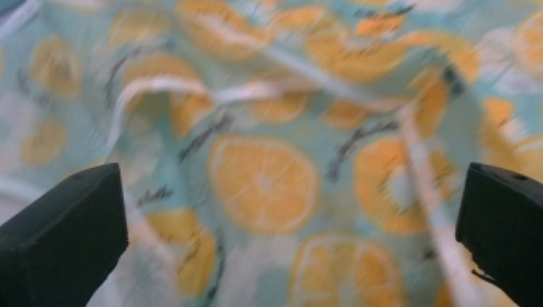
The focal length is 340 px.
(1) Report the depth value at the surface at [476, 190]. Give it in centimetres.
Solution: 8.7
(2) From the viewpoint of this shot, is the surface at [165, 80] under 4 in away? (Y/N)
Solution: N
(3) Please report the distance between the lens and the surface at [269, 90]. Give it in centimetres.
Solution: 18.5
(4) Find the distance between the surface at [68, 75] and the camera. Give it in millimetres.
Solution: 199
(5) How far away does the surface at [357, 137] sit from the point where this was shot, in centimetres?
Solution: 16.9
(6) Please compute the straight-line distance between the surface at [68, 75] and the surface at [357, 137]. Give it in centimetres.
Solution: 17.1
